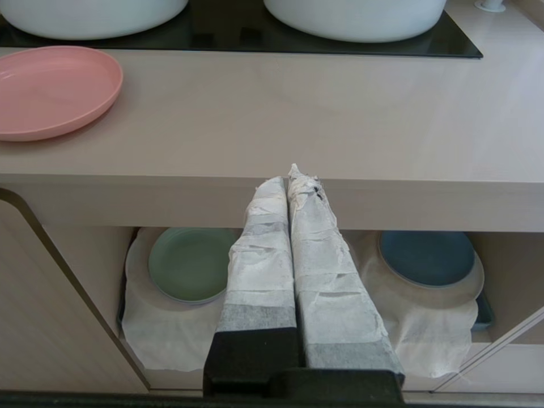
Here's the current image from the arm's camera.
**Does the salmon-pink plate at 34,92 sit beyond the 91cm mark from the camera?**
no

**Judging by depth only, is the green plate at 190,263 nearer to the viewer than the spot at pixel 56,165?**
no

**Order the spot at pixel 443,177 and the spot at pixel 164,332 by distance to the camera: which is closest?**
the spot at pixel 443,177

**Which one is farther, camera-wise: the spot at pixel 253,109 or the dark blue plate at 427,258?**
the dark blue plate at 427,258

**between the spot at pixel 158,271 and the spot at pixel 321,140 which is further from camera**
the spot at pixel 158,271

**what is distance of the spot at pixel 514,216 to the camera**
around 45.1cm

